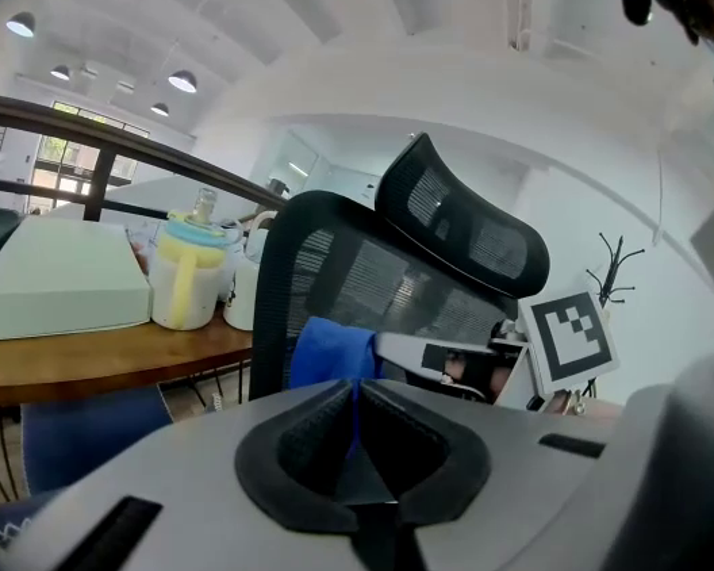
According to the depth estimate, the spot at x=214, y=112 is 3.10 m from the camera.
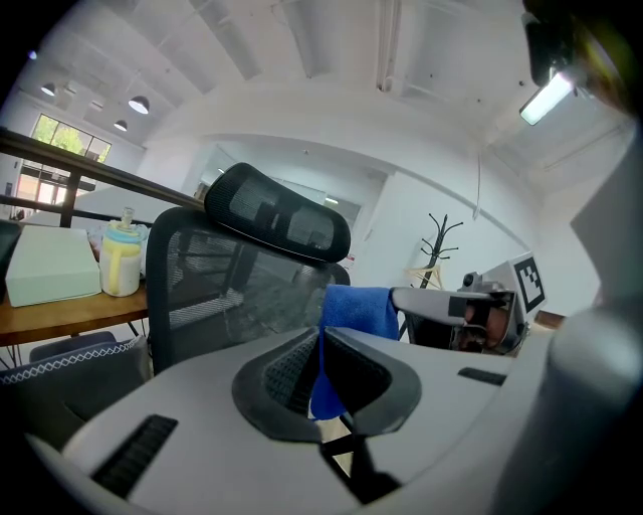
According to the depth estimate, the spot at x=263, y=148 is 3.42 m from the camera.
